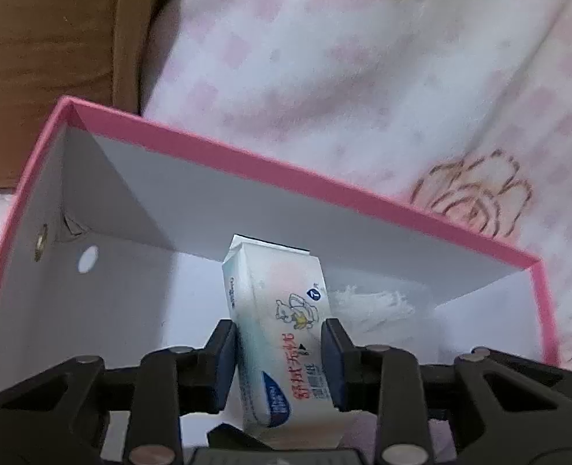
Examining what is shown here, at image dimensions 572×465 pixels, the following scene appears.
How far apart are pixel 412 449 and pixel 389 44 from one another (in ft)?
0.559

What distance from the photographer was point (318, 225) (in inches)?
8.60

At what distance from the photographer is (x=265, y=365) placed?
0.477 feet

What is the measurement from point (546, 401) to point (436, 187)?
17.0 centimetres

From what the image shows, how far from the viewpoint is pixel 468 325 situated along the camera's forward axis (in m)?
0.294

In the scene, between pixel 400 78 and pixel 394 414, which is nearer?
pixel 394 414

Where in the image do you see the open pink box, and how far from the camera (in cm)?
[213, 163], 17.5 cm

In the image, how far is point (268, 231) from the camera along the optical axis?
0.741 feet

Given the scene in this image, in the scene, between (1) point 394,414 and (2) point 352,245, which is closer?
(1) point 394,414

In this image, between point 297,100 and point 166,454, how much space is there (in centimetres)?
17.4

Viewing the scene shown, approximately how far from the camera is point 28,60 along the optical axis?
6.11 inches

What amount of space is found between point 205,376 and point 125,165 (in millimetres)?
110

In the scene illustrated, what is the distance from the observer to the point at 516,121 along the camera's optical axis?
0.210m

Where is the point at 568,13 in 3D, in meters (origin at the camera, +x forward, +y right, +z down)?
(0.161, 0.142, -0.109)

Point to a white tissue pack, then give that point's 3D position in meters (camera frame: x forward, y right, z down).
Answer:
[279, 336], at (0.153, -0.002, 0.038)

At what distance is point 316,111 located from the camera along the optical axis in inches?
8.10

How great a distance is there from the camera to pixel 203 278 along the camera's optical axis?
25.7cm

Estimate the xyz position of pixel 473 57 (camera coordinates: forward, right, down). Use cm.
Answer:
(18.0, 9.0, -8.3)

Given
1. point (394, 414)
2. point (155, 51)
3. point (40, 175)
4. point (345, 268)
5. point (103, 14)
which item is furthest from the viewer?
point (345, 268)
